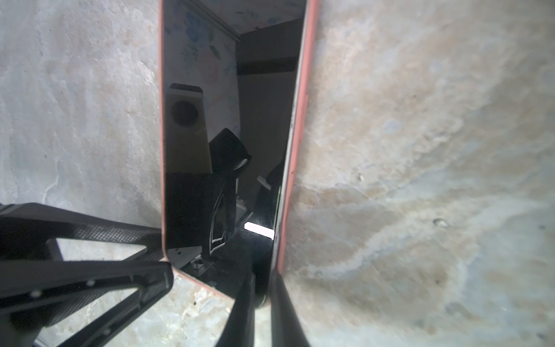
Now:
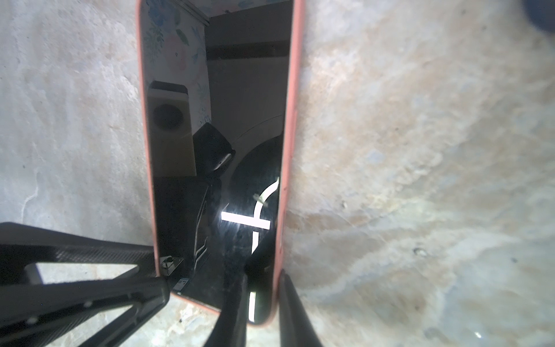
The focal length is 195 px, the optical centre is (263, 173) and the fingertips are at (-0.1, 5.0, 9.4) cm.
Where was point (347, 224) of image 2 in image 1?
[364, 197]
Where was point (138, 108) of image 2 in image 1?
[154, 91]
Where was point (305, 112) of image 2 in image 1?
[320, 84]
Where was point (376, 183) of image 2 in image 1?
[393, 153]
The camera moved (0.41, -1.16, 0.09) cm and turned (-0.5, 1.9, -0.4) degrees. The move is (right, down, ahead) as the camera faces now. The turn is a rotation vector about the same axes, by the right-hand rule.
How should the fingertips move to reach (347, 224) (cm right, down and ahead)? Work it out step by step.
Match in image 1: (364, 197)
Lens distortion: small
With the camera's turn undone = (364, 197) rotated by (0.5, -1.9, 0.4) degrees = (356, 196)
Disparity in y = 196 - 224 = -28 px
Pixels from centre = 196 - 173 = 23 px
Depth = (focal length · move down - pixels from centre · move ahead) / disparity = (195 · (-1.16) - 23 · 0.09) / (-28) = (-226.2 - 2.07) / (-28) = -228.27 / (-28) = 8.2 cm
Right of the camera ≈ 3.6 cm
Down from the camera ≈ 2.0 cm
From the fingertips = (right, down, depth) - fingertips = (3.6, 2.0, 8.2) - (-0.1, 5.0, 9.4) = (3.7, -3.0, -1.2) cm
Between the fingers? no
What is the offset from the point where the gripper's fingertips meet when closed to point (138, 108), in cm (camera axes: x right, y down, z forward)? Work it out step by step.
Match in image 1: (154, 91)
Lens distortion: small
With the camera's turn undone = (154, 91) rotated by (0.5, -1.9, 0.4) degrees = (146, 87)
Disparity in y = 87 - 108 = -21 px
Pixels from centre = 87 - 173 = -86 px
Depth = (focal length · move down - pixels from centre · move ahead) / disparity = (195 · (-1.16) - (-86) · 0.09) / (-21) = (-226.2 - (-7.74)) / (-21) = -218.46 / (-21) = 10.4 cm
Right of the camera ≈ -6.6 cm
Down from the camera ≈ -3.3 cm
From the fingertips = (right, down, depth) - fingertips = (-6.6, -3.3, 10.4) - (-0.1, 5.0, 9.4) = (-6.5, -8.3, 1.0) cm
Between the fingers? no
